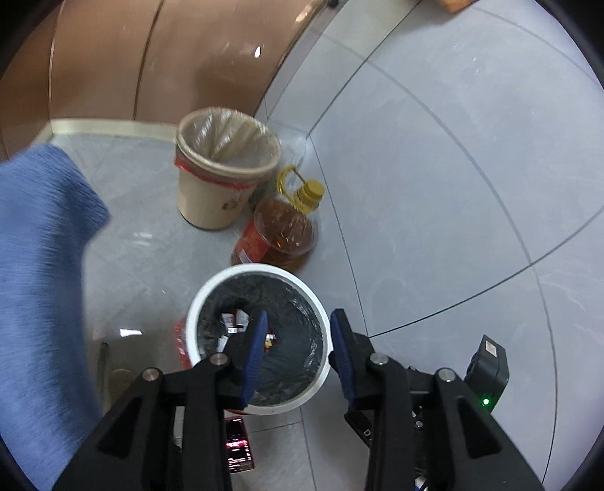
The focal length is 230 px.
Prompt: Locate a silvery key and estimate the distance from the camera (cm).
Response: No silvery key in view, so I can't say.

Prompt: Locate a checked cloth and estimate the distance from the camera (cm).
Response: This image doesn't seem to have a checked cloth in it.

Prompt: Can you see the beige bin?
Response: Yes

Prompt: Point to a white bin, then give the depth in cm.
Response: [208, 288], 32.9 cm

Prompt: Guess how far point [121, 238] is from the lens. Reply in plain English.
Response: 51.3 cm from the camera.

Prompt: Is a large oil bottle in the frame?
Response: Yes

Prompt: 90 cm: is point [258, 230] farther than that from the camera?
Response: No

